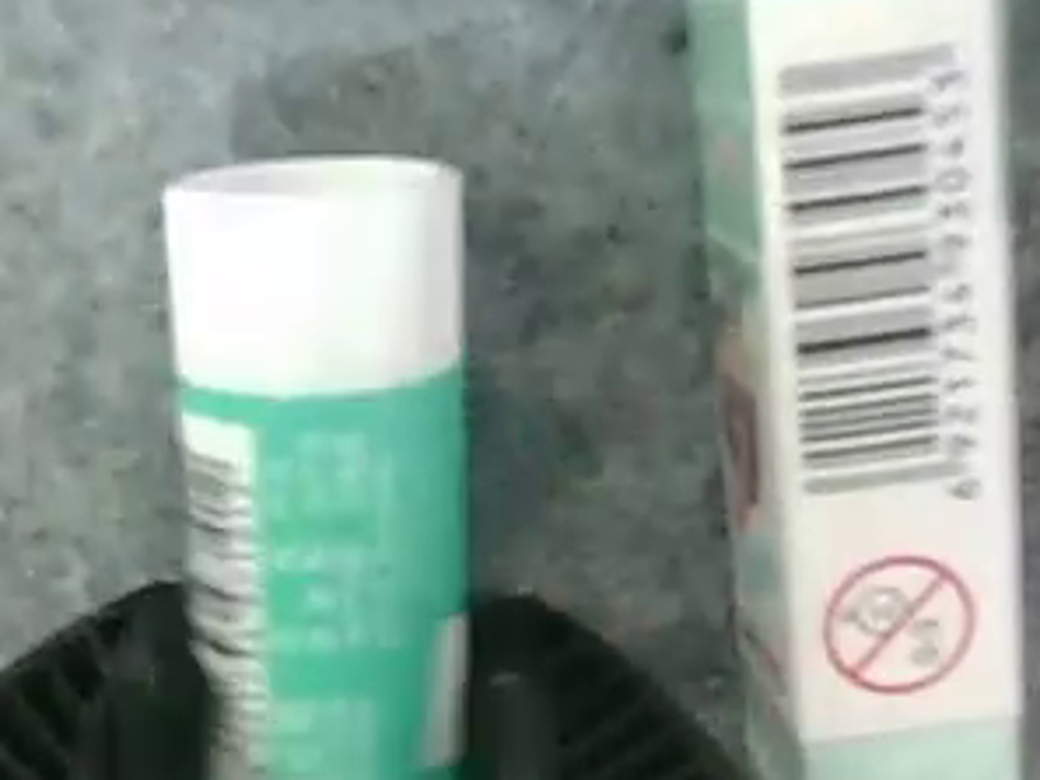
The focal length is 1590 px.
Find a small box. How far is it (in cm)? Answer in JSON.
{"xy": [866, 390], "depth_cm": 10.2}
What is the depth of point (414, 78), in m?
0.114
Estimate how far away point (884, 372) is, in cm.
10.2
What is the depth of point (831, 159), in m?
0.098
